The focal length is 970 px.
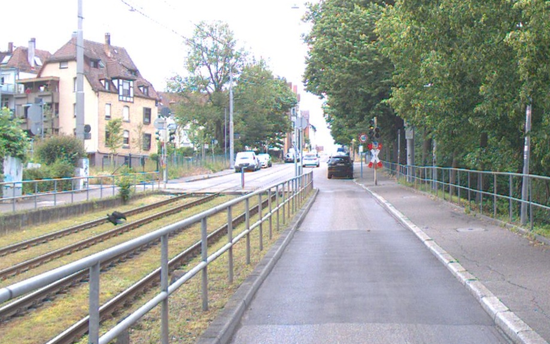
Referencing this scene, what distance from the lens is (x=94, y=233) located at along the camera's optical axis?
2894 centimetres

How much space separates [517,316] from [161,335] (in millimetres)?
3068

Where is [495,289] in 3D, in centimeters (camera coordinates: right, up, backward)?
(236, -120, -1024)

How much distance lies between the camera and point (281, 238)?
16871 millimetres

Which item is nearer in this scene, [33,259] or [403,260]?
[403,260]

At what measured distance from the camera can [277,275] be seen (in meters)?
12.3

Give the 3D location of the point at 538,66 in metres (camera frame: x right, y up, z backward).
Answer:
(3.26, 1.24, -11.70)

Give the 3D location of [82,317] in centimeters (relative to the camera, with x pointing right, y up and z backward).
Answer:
(-292, -212, -1525)

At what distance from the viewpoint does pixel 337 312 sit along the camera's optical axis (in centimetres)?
937

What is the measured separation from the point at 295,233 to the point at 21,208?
1687 cm

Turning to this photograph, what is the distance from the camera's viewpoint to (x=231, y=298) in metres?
9.77

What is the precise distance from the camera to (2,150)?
35.3m

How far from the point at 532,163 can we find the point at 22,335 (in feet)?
36.3

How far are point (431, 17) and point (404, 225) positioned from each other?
7089 mm

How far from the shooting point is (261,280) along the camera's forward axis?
11.1 metres

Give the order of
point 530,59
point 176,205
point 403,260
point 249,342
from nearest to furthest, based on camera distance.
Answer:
point 249,342 → point 530,59 → point 403,260 → point 176,205

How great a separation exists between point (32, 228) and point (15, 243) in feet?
11.5

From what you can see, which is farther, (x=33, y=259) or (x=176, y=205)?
(x=176, y=205)

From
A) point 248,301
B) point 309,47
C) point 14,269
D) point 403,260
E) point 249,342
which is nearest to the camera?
point 249,342

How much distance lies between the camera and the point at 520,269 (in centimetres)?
1170

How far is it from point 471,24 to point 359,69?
2886cm

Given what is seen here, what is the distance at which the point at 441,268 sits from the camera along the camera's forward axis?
42.5 feet

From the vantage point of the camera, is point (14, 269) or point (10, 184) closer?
point (14, 269)
